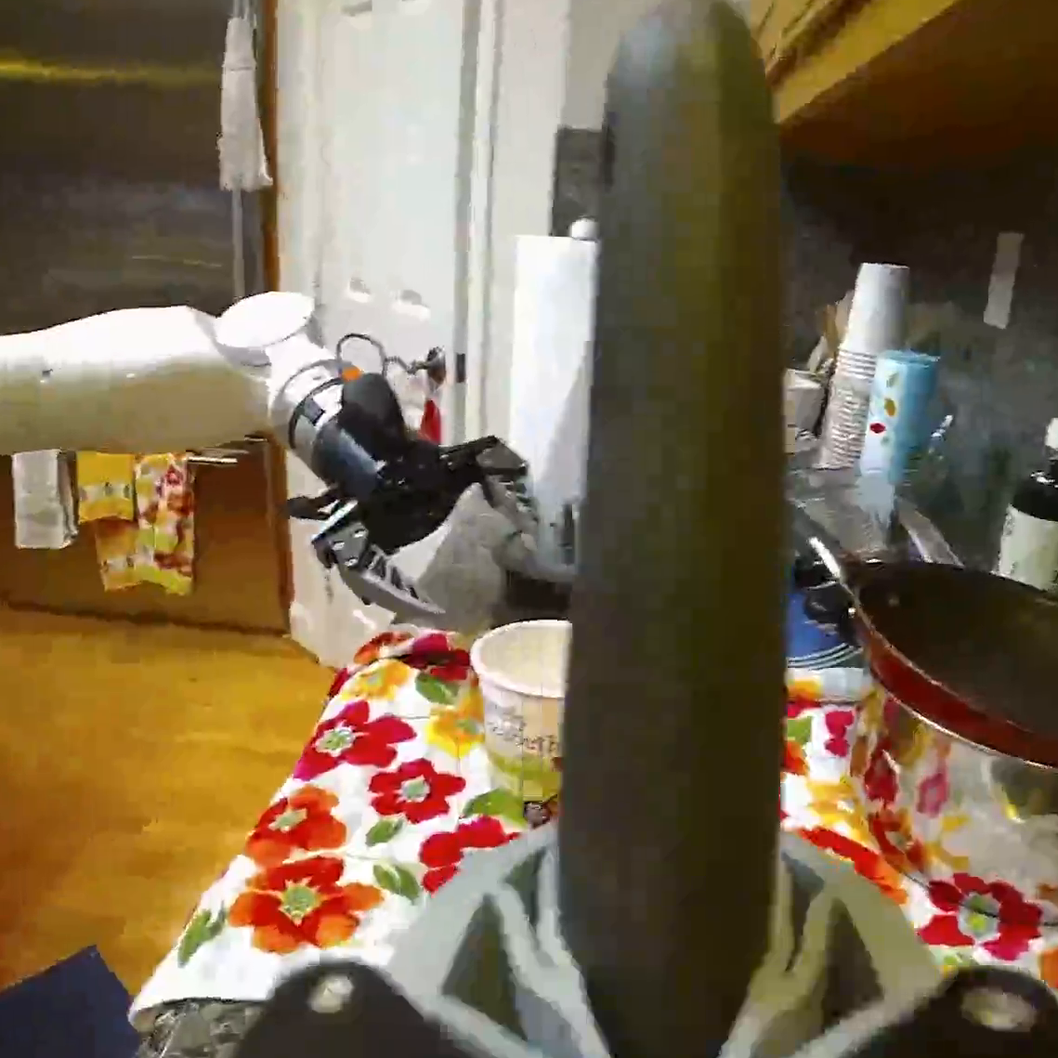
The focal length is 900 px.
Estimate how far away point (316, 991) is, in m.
0.08
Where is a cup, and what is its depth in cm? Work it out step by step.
Location: (523, 659)
Edge pixels: (511, 789), (522, 621)
Apparent span = sqrt((522 - 511)^2 + (789 - 621)^2) = 168 px
True span ≈ 9.5 cm
Depth = focal length * true span / apparent span = 900 * 9.5 / 168 = 50.9 cm
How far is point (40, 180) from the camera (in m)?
2.06
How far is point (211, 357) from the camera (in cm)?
61.9
